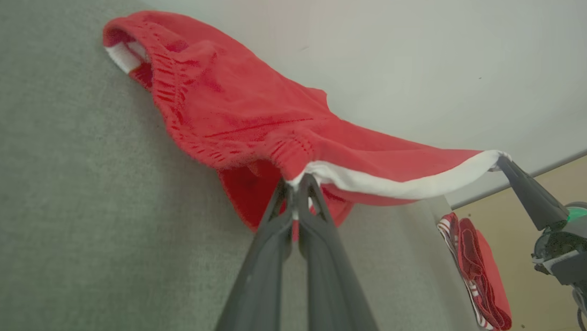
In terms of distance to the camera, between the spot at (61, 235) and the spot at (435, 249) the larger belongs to the spot at (435, 249).
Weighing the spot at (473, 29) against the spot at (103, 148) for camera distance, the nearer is the spot at (103, 148).
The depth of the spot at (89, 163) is 4.6 inches.
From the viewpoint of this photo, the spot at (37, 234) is 3.6 inches away.
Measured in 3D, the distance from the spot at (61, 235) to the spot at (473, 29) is 25.8 inches.
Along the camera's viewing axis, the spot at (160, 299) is 4.3 inches out.
